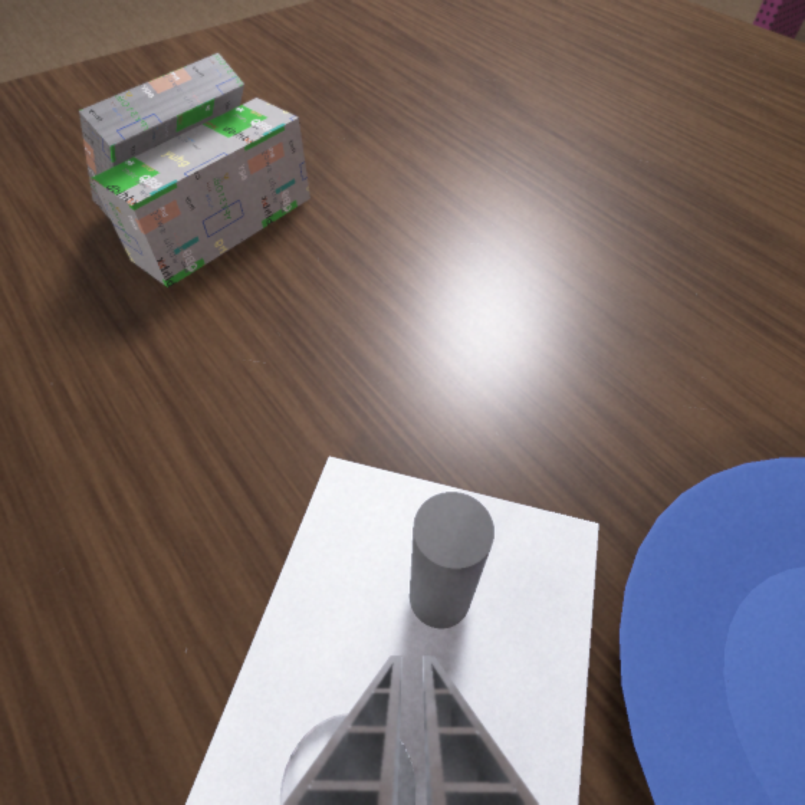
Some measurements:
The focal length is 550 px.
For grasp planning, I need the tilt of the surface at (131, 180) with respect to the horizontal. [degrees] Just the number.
0
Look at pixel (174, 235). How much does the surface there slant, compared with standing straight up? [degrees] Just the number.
0
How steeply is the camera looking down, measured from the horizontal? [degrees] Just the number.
54
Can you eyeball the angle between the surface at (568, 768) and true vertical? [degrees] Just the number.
90
